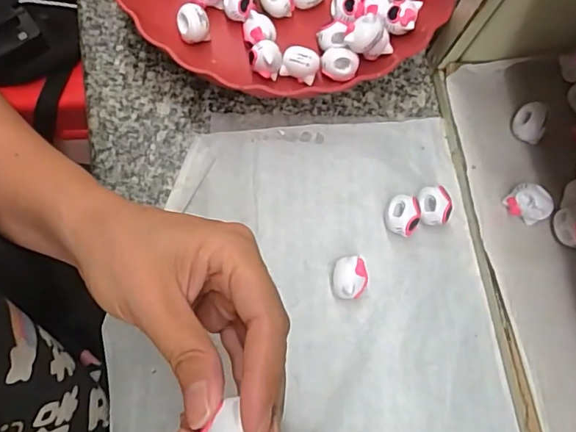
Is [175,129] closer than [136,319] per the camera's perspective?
No

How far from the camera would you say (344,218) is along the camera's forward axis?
0.343 metres

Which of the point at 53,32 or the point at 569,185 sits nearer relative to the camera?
the point at 569,185

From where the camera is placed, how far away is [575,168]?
0.347 metres

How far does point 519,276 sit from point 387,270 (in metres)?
0.080

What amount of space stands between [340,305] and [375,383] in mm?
51

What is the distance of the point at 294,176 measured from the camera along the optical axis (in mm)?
348

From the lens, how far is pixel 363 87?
0.373 m

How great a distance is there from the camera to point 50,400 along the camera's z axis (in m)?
0.255

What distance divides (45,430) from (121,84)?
0.228 m

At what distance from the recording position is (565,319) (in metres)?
0.322

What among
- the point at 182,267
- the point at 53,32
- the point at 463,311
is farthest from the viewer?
the point at 53,32

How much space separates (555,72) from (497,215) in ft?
0.370

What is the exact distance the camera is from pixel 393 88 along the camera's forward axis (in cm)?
37.6

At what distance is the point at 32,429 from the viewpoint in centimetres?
25.1

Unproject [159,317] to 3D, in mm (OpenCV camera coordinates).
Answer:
(-48, 38, 188)

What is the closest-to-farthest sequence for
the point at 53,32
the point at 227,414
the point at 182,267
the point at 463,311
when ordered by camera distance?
the point at 227,414, the point at 182,267, the point at 463,311, the point at 53,32

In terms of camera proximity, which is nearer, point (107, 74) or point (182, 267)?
point (182, 267)

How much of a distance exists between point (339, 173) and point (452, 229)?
8.5cm

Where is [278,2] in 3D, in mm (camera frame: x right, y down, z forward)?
(-7, -152, 365)

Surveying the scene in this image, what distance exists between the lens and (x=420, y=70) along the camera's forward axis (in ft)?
1.248

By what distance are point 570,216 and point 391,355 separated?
142mm

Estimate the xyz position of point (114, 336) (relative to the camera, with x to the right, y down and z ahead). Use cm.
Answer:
(-10.7, 7.4, 31.1)
